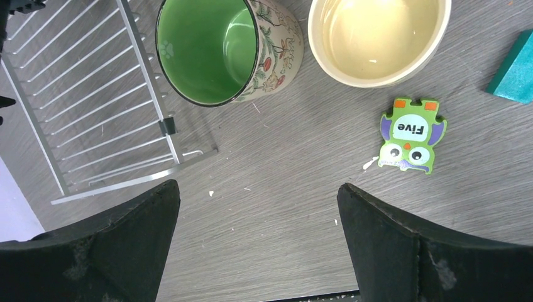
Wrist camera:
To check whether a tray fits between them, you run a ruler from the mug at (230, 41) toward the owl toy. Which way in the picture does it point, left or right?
right
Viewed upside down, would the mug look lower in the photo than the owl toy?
yes
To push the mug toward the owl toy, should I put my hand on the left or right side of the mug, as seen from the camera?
left
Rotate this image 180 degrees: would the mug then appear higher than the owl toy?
no
